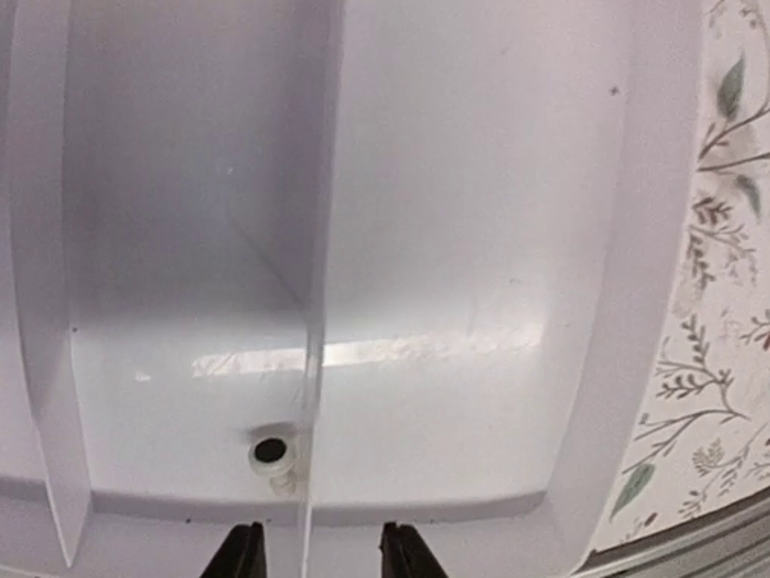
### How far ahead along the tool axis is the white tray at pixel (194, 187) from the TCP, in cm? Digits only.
8.1

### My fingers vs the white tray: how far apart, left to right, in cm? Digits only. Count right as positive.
-3.8

